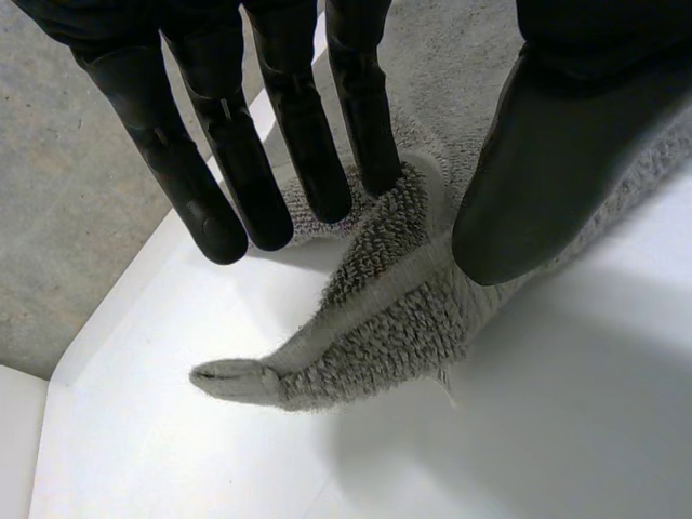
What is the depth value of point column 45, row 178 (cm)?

53.3 cm

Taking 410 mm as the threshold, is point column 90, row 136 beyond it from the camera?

Yes

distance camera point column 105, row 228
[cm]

58.1 cm

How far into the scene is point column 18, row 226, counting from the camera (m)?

0.531 m

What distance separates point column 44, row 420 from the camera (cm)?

48.4 cm

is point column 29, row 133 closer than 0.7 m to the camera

Yes

